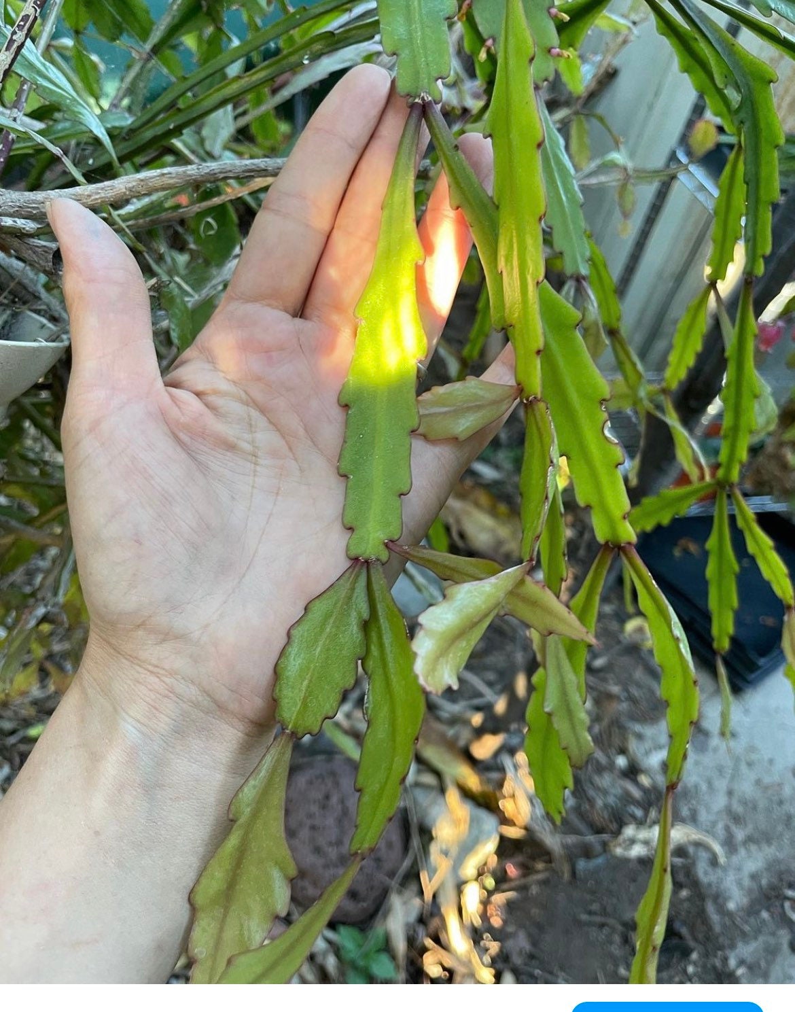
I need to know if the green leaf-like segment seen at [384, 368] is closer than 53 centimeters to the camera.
yes
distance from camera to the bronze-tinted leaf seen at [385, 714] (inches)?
10.0
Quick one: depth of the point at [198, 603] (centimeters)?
28.4
